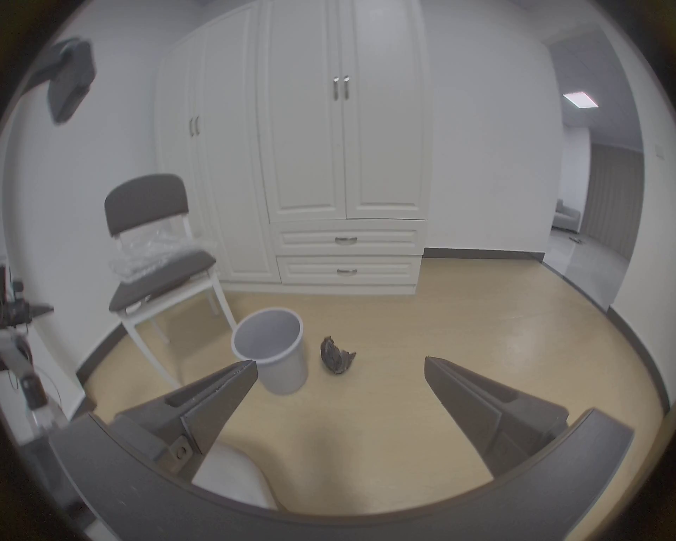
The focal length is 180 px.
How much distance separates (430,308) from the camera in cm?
92.5

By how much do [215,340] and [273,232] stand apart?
24.95 inches

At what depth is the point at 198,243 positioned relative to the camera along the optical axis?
60.9 centimetres

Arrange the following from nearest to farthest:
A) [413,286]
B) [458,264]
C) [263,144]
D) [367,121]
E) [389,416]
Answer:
[389,416]
[367,121]
[263,144]
[413,286]
[458,264]

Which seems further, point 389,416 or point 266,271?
point 266,271

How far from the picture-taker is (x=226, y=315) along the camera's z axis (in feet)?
2.078

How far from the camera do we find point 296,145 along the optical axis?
2.363ft

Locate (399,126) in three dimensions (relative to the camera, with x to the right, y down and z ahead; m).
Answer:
(0.264, -0.621, 0.637)

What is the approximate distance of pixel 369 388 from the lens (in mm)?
570

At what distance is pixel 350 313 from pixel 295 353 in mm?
489

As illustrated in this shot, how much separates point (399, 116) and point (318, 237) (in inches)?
26.77

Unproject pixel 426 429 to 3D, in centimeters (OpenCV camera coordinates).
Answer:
(27.2, 48.4, 41.4)

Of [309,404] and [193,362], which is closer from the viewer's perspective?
[309,404]

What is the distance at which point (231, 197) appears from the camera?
2.808ft

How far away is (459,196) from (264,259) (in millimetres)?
1494

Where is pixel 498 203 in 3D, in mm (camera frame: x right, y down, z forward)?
(1348, -568, 1171)

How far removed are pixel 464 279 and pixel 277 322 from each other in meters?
1.245

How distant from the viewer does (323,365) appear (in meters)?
0.667

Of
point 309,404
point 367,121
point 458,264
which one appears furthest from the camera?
point 458,264

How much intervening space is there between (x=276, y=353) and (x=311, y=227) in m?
0.599

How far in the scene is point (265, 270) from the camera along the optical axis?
3.461 ft

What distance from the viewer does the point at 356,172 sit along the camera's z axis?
757mm

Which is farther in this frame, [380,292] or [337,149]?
[380,292]
